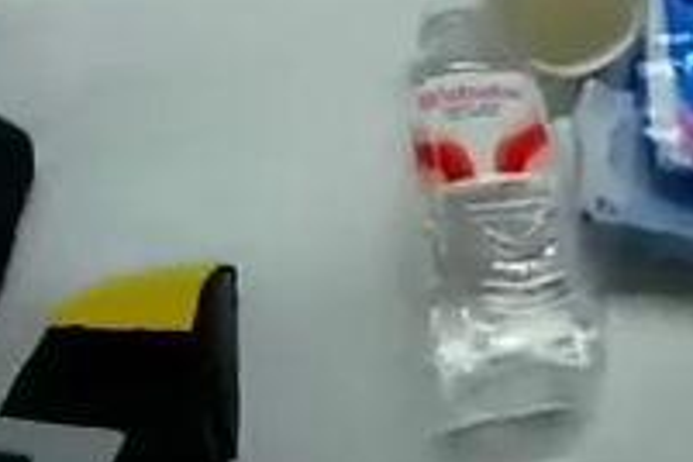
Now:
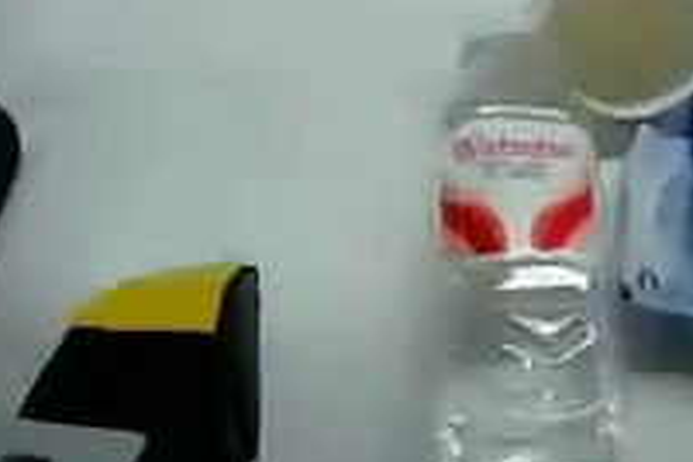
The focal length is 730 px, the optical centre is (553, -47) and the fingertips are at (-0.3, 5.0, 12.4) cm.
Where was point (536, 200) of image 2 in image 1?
[495, 132]
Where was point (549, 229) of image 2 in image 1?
[510, 155]
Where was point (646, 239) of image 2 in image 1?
[601, 176]
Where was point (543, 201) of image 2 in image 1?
[500, 132]
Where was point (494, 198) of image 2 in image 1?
[459, 134]
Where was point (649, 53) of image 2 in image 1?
[587, 19]
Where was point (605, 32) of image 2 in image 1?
[544, 6]
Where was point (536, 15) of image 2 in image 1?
out of view
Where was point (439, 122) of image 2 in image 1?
[405, 88]
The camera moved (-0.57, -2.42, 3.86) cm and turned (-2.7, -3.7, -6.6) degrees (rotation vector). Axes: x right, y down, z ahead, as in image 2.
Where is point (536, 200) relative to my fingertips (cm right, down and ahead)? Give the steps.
Match in image 1: (495, 132)
Lens distortion: small
Corrected for the turn = (495, 132) rotated by (2.7, 3.7, 6.6) degrees = (525, 90)
Shift in y = 90 − 200 = -110 px
Pixels from centre = 90 − (-47) = 137 px
Depth = (focal length × move down − pixels from centre × move ahead) ÷ shift = (730 × (-2.42) − 137 × 3.86) ÷ (-110) = (-1766.6 − 528.82) ÷ (-110) = -2295.42 ÷ (-110) = 20.9 cm
Right of the camera ≈ -0.5 cm
Down from the camera ≈ 7.3 cm
Offset = (right, down, depth) − fingertips = (-0.5, 7.3, 20.9) − (-0.3, 5.0, 12.4) = (-0.2, 2.3, 8.5) cm
Between the fingers? no
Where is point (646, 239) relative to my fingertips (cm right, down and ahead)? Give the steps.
Match in image 1: (601, 176)
Lens distortion: too large to triangulate
Depth ≈ 24.0 cm
Right of the camera ≈ 3.3 cm
Down from the camera ≈ 10.0 cm
Offset = (right, down, depth) − fingertips = (3.3, 10.0, 24.0) − (-0.3, 5.0, 12.4) = (3.6, 5.0, 11.6) cm
Between the fingers? no
